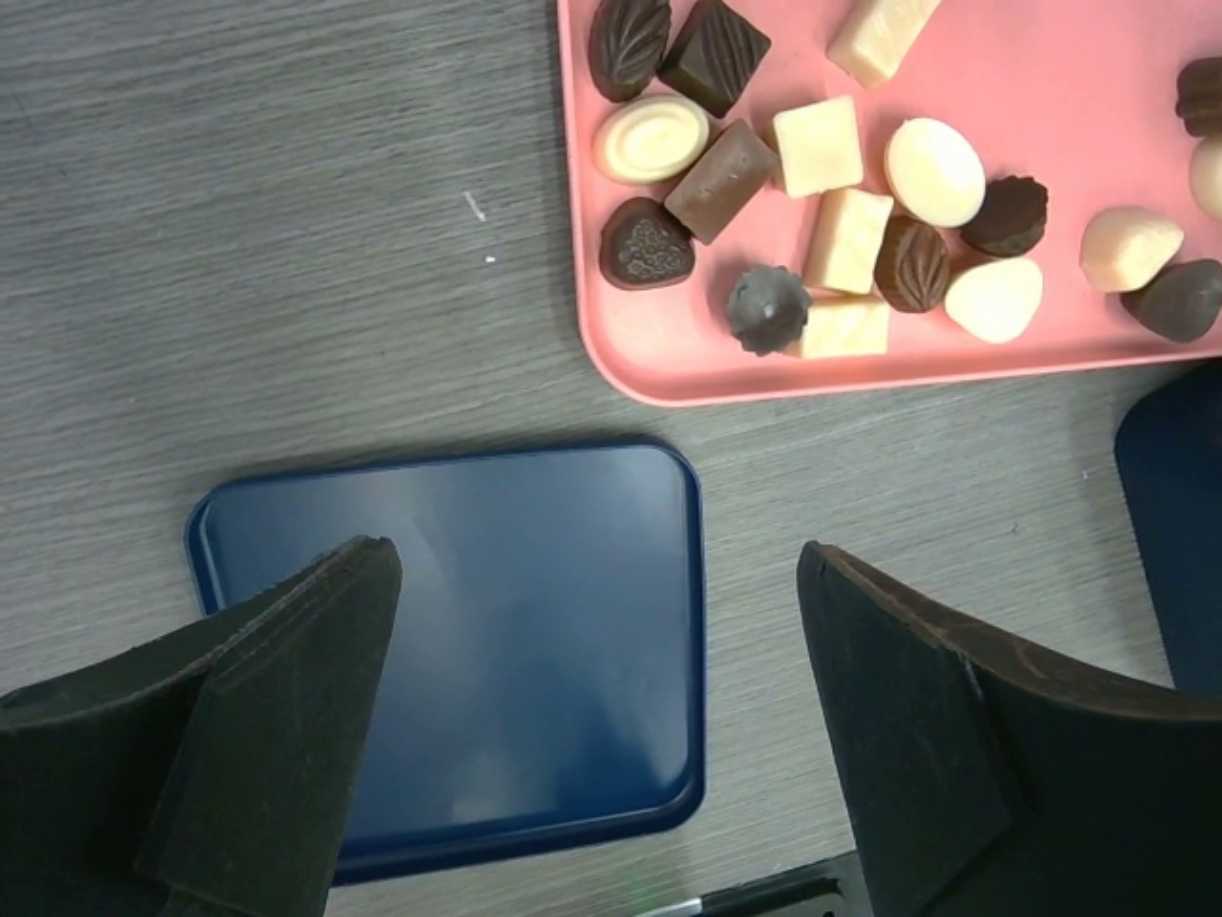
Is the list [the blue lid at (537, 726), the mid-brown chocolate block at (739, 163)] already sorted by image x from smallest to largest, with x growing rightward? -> yes
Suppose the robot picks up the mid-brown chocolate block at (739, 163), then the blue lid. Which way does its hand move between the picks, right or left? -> left
